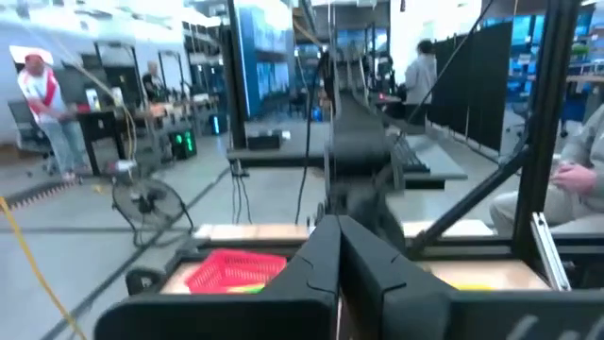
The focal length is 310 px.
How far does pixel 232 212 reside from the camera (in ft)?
9.314

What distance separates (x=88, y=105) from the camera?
363.4 cm

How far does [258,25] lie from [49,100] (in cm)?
376.6

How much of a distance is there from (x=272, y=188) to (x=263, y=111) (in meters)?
2.349

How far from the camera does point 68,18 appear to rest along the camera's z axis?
396.0 cm

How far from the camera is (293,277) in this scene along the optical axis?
0.063m

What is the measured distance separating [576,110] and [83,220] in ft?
17.780

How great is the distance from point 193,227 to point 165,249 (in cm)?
35.2

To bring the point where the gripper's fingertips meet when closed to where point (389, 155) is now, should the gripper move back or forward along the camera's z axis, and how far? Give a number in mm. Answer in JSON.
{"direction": "forward", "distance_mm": 221}

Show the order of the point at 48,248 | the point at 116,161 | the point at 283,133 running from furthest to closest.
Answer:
the point at 116,161, the point at 48,248, the point at 283,133

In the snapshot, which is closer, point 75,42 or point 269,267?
point 269,267

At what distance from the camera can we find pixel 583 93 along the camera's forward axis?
3431 millimetres

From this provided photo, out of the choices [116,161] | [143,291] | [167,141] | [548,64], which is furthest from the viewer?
[167,141]

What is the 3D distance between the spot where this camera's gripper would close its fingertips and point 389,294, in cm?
5.3

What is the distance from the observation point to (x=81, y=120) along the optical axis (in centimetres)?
364.6

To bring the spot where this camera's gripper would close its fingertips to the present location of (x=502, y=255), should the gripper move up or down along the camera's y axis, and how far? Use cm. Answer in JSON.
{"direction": "down", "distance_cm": 15.0}

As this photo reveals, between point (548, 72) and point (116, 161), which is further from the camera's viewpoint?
point (116, 161)

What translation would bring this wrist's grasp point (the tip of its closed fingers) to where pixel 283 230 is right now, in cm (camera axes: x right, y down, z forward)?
(-6.3, 12.7, 66.5)

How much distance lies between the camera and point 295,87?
152.1 cm

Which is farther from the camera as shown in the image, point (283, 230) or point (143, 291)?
point (283, 230)

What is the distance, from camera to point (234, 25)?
873 mm

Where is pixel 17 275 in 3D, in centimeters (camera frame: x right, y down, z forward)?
(-198.6, 70.7, 209.4)

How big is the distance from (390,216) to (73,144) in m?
4.583

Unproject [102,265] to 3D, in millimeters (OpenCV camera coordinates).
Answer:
(-1432, 658, 2143)

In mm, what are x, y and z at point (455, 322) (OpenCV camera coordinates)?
(18, 18, 36)

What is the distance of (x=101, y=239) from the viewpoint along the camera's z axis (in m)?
2.497

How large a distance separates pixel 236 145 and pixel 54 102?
372.4 centimetres
